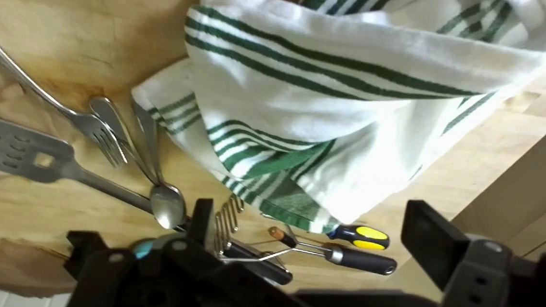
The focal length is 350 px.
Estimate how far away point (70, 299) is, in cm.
9.0
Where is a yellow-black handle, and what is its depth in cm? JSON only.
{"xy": [367, 237], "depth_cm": 48.3}
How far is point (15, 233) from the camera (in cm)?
51.8
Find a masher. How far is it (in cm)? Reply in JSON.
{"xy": [358, 260], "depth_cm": 51.3}
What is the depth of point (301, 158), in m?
0.34
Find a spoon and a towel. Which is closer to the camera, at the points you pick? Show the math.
Spoon: at (167, 204), depth ≈ 42.4 cm
Towel: at (315, 106), depth ≈ 25.7 cm
Depths: 25.7 < 42.4
Closer: towel
